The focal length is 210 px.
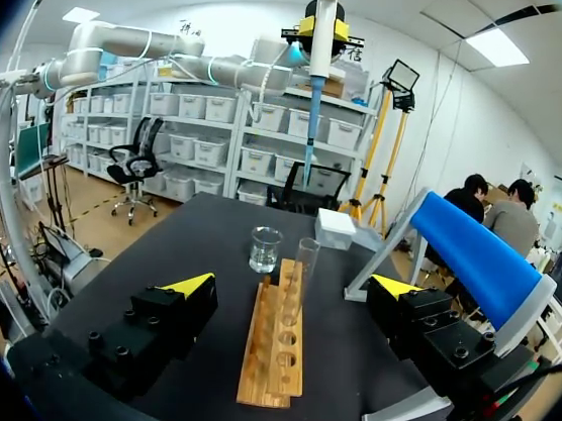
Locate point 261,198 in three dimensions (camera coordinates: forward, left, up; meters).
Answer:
(1.994, 0.185, 0.113)

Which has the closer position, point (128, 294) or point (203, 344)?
point (203, 344)

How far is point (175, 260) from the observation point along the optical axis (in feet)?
1.364

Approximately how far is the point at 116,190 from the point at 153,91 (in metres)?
1.327

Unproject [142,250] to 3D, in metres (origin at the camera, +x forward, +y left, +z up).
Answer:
(0.409, 0.320, -0.094)

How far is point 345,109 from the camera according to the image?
1.984 m

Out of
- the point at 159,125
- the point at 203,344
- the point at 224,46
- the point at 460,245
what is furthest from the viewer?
the point at 224,46

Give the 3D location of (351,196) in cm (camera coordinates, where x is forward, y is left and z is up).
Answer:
(202.9, -69.3, 13.8)

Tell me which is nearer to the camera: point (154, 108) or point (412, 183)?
point (154, 108)

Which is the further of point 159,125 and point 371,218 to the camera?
point 371,218

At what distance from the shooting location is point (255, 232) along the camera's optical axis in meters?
0.448

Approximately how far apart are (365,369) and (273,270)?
288 millimetres

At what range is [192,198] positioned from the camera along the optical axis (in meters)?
0.714

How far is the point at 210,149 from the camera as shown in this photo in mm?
1825

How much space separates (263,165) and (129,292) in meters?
1.686

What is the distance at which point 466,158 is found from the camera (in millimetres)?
1990

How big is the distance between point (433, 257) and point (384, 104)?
1308 mm

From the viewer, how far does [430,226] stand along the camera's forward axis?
26.9cm

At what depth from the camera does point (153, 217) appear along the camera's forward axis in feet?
6.069

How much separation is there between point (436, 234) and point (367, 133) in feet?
6.229

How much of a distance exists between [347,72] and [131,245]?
2.409 m

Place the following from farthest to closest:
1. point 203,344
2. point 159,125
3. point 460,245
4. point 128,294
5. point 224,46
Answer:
point 224,46 > point 159,125 > point 128,294 > point 203,344 > point 460,245

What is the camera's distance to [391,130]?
2033mm
